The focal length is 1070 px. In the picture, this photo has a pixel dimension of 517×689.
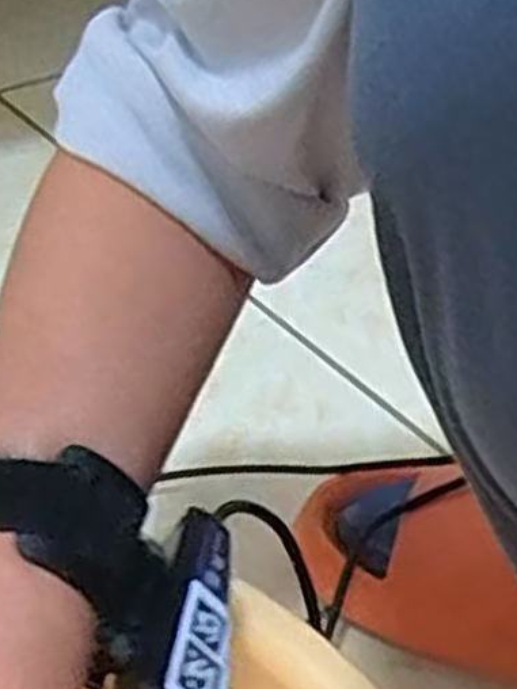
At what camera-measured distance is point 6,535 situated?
0.867 feet

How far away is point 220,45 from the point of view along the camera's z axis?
0.964 feet

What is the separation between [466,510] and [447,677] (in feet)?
0.27

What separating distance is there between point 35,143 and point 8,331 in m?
0.69

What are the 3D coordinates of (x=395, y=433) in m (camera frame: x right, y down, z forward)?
(0.085, 0.056, 0.686)

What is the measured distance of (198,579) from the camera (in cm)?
31.1

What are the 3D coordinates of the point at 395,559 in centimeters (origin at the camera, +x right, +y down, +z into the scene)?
(6.8, 10.8, 54.2)

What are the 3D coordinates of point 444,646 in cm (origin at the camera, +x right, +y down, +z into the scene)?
(9.2, 15.1, 54.1)

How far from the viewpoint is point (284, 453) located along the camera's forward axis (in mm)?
667

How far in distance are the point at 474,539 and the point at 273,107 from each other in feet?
1.06

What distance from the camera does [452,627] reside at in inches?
21.25

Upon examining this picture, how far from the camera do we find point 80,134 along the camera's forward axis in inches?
12.62

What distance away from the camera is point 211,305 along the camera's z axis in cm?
32.9

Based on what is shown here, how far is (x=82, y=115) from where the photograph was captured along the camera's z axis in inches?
12.59

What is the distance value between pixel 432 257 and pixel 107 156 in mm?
126

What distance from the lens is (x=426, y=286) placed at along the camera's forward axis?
240 millimetres
